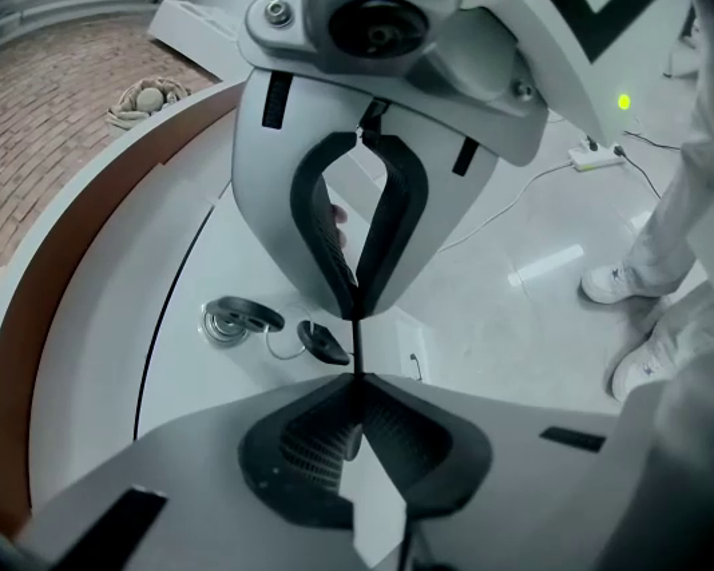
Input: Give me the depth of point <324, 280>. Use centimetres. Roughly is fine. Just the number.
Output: 12
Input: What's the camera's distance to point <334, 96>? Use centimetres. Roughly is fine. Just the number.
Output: 7
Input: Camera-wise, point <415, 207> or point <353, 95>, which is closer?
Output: point <353, 95>
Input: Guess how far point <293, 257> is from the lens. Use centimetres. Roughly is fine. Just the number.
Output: 11
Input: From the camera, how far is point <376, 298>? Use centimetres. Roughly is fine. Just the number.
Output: 13
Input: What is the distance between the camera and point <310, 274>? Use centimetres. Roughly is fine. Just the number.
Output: 12
